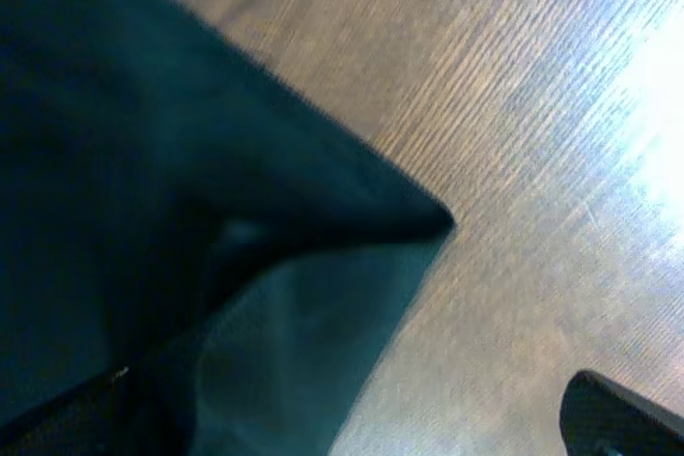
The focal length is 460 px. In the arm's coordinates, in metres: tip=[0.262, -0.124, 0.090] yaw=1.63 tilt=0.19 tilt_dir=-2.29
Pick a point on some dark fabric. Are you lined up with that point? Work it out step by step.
Dark fabric: pixel (164, 231)
Where the gripper would land: (385, 237)
Gap right in the picture ≈ -0.101 m
Gap up in the picture ≈ -0.003 m
Picture right, in the arm's axes = (cos(yaw), sin(yaw)) = (cos(1.63), sin(1.63)) = (-0.059, 0.998)
Picture up, in the arm's axes = (-sin(yaw), cos(yaw)) = (-0.998, -0.059)
Move = gap right * picture right + gap up * picture up = -0.101 * (-0.059, 0.998) + (-0.003) * (-0.998, -0.059) = (0.009, -0.101) m
Goal = tip + move = (0.262, -0.124) + (0.009, -0.101) = (0.271, -0.225) m
Length of the move = sqrt(0.009^2 + (-0.101)^2) = 0.101 m
Lined up (within 0.02 m)? 0.101 >= 0.02, so no
